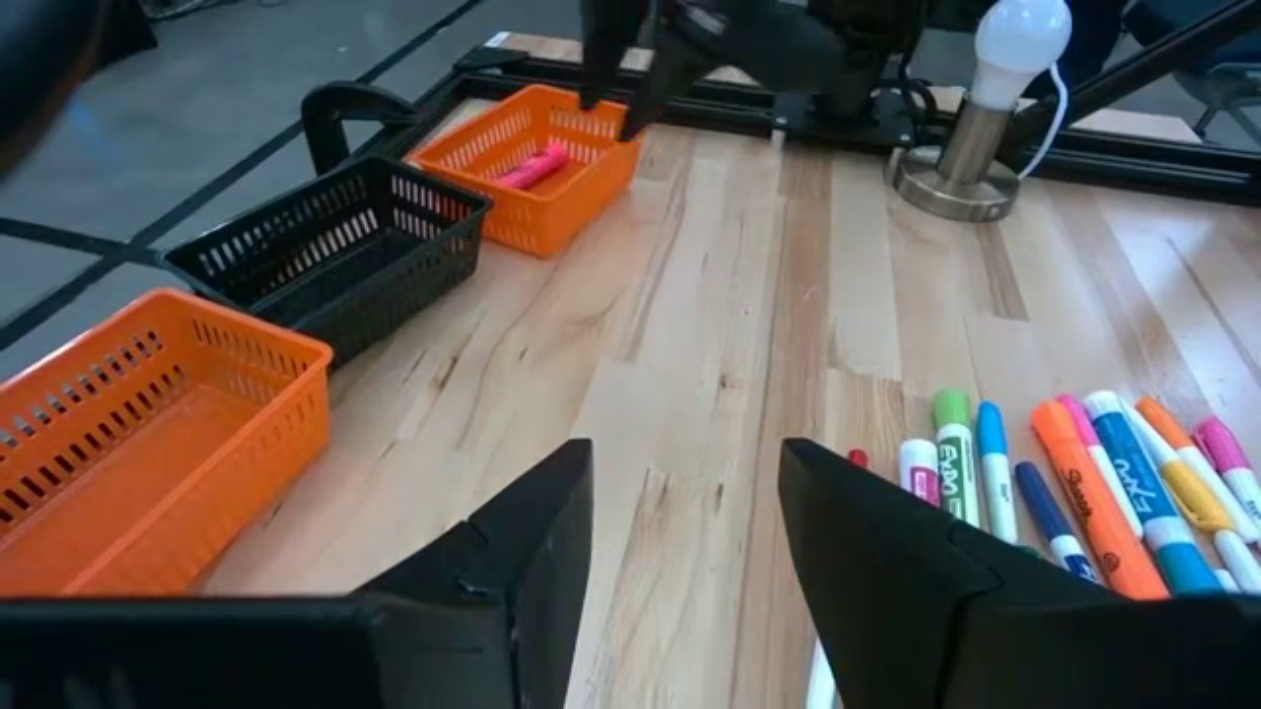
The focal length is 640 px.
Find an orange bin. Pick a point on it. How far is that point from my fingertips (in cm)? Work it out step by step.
Where the fingertips would meet: pixel (693, 471), depth: about 11.0 cm
Orange bin: pixel (572, 188), depth: about 43.0 cm
Forward = object depth - fingertip depth = 43.0 - 11.0 = 32.0 cm
Right of the fingertips: about -5.2 cm
Down from the fingertips: about -13.5 cm
Total distance = sqrt(forward^2 + right^2 + down^2) = sqrt(32.0^2 + (-5.2)^2 + (-13.5)^2) = 35.1 cm
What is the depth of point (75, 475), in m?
0.298
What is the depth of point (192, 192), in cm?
210.4
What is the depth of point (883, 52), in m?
0.533
